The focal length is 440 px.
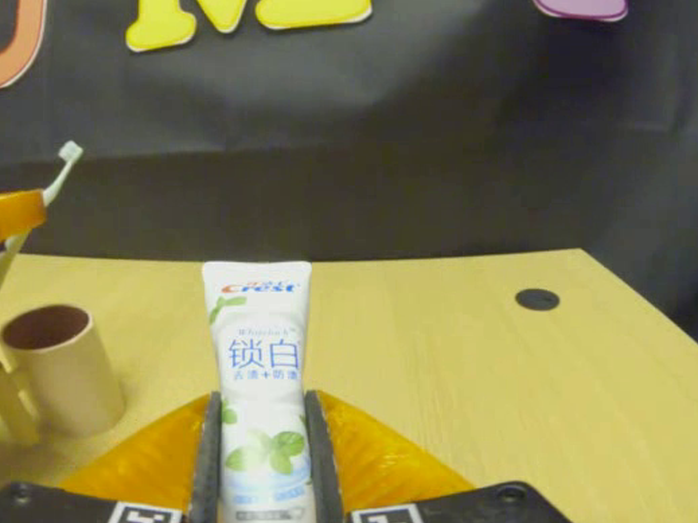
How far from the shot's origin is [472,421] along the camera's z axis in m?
0.30

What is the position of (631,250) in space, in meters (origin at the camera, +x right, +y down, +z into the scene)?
(0.442, 0.000, 0.564)

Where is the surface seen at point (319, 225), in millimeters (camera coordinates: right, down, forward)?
(-40, -56, 591)

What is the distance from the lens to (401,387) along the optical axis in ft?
1.15

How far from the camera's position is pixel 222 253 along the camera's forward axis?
0.62 metres

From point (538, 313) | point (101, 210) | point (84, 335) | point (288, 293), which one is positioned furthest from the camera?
point (101, 210)

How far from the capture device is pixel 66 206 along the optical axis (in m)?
0.58

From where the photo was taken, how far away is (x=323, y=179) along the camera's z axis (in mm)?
557

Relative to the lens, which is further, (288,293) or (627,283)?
(627,283)

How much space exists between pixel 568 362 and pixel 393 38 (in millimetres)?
453

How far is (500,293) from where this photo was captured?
50.1cm

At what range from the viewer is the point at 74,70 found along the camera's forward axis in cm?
50.7

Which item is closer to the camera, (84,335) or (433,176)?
(84,335)

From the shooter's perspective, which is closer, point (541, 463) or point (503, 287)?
point (541, 463)

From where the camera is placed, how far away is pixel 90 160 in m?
0.55

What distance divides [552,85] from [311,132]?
1.072 feet

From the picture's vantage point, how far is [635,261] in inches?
22.45

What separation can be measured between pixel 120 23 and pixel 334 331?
22.75 inches

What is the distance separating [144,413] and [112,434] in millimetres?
36

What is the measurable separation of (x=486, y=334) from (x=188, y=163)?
451 mm

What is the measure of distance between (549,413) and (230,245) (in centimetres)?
48.7

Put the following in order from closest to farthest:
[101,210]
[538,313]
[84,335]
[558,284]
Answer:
[84,335]
[538,313]
[558,284]
[101,210]

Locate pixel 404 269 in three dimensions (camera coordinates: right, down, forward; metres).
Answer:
(0.075, 0.013, 0.580)
